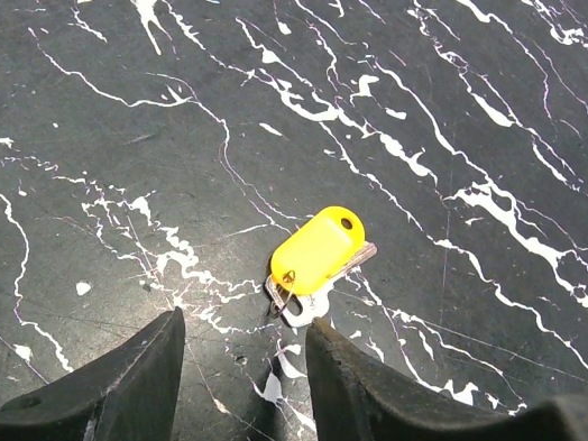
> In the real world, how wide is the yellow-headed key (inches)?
0.9 inches.
